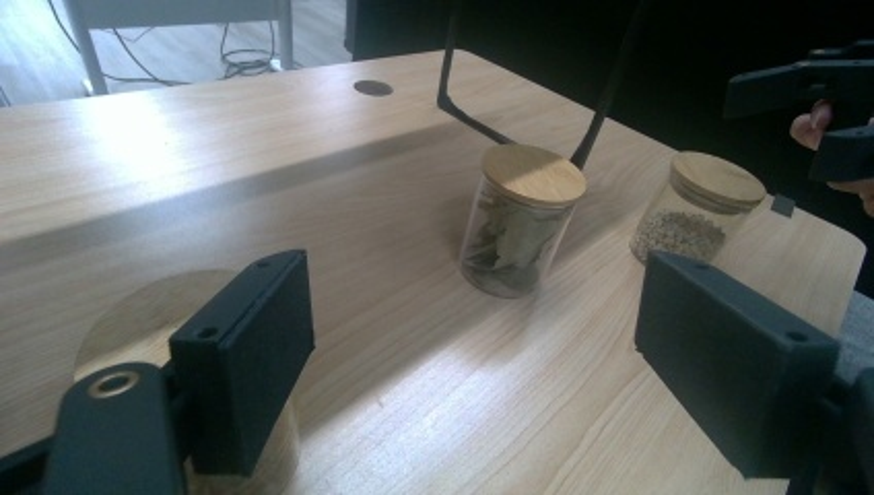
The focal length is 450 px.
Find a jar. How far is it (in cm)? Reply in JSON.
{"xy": [532, 182], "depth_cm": 26.8}
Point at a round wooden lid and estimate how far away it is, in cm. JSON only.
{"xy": [712, 176], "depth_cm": 32.4}
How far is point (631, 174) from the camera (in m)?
0.492
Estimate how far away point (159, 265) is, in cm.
28.2
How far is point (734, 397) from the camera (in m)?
0.073
